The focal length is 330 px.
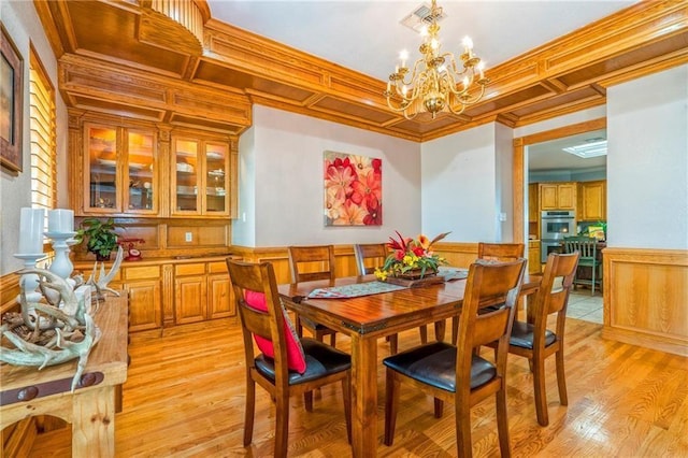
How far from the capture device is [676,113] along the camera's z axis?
286cm

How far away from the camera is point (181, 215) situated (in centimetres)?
365

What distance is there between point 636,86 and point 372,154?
2.79m

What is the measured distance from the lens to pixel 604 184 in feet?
23.6

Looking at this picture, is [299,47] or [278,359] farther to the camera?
[299,47]

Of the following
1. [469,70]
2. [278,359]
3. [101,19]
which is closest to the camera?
[278,359]

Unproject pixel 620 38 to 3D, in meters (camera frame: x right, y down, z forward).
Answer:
(2.28, -1.57, 2.71)

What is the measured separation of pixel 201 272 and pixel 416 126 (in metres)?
3.43

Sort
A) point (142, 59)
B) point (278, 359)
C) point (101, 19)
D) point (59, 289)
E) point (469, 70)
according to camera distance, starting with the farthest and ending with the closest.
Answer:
1. point (469, 70)
2. point (142, 59)
3. point (101, 19)
4. point (278, 359)
5. point (59, 289)

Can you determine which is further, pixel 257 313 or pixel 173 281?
pixel 173 281

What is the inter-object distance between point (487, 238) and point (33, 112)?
14.5 ft

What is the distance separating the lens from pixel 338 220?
422 cm

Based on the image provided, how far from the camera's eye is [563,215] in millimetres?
7301

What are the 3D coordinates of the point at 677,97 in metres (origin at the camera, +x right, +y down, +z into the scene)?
(2.90, -1.15, 2.86)

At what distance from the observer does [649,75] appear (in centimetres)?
300

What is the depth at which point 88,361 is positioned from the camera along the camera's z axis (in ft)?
3.10

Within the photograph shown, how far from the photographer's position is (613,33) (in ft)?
8.97

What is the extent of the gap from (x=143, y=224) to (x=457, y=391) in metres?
3.65

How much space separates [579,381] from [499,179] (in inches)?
101

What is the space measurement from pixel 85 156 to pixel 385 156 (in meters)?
3.46

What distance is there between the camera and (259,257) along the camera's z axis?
11.8 feet

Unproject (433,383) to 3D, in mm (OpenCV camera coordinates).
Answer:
(403, 693, 1477)
